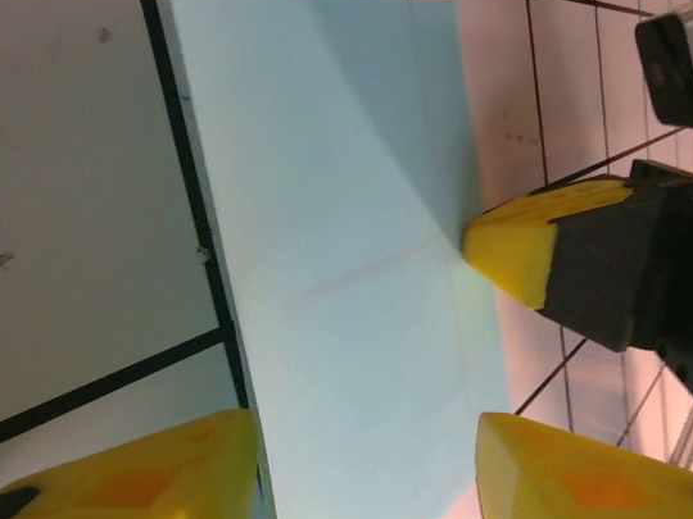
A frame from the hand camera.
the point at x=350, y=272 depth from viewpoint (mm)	162
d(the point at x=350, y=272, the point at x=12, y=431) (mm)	96
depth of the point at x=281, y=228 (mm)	142
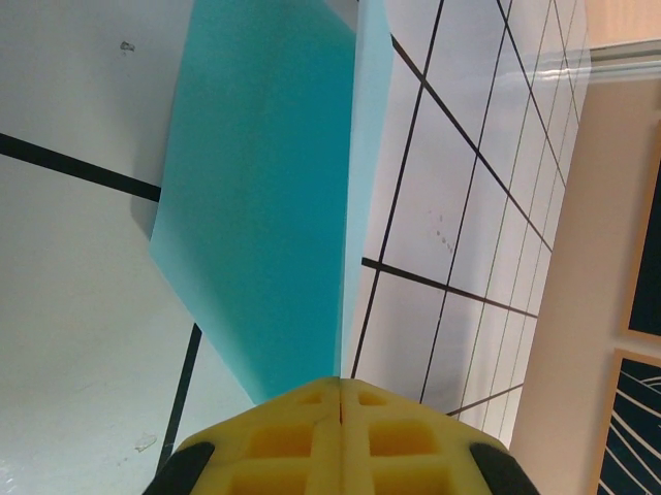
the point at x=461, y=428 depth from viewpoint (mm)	68
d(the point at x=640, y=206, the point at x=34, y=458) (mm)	747
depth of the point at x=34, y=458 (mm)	95
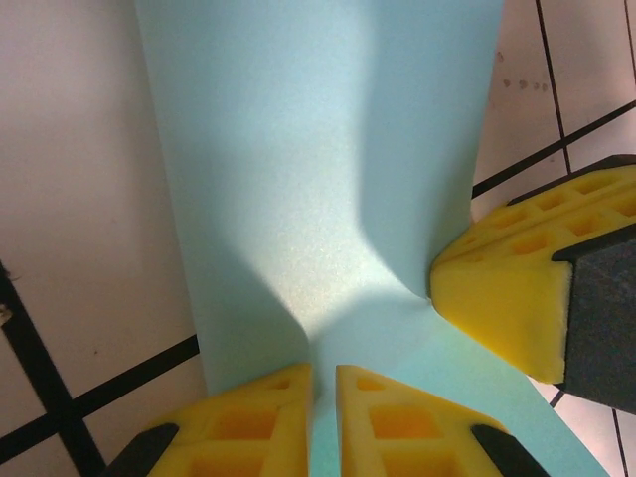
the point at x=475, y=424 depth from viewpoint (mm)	64
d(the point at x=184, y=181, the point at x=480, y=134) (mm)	105
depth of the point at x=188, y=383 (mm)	80
